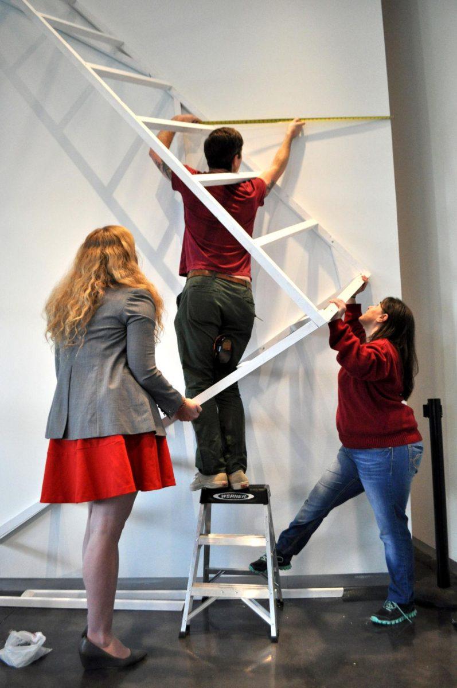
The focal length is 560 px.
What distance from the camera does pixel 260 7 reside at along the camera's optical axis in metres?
2.97

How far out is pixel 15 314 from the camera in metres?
2.94

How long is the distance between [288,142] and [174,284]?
925 millimetres

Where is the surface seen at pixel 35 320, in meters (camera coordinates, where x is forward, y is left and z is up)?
(2.93, 1.01, 0.12)

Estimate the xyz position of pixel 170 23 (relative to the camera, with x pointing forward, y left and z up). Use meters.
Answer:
(2.96, 0.31, 1.69)

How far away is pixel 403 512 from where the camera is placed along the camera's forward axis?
2.40 metres

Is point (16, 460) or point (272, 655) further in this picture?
point (16, 460)

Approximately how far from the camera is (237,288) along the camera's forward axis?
8.26ft

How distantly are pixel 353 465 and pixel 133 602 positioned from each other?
119cm

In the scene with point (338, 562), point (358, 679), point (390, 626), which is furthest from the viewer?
point (338, 562)

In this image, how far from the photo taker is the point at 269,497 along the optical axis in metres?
2.61

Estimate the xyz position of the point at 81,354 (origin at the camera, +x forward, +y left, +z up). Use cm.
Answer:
(196, 52, -4)

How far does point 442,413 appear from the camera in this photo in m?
2.93

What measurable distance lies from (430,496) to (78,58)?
2.90 metres

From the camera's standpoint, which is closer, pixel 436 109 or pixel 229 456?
pixel 229 456

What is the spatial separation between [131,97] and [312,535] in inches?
96.5

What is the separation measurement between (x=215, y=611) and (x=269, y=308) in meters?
1.47

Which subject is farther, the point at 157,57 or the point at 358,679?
the point at 157,57

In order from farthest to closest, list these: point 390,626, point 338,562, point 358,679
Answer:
1. point 338,562
2. point 390,626
3. point 358,679

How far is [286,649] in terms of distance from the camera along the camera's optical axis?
7.05ft

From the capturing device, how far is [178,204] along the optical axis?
9.55 feet

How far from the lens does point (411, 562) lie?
7.74ft

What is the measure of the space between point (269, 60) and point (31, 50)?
1265 mm
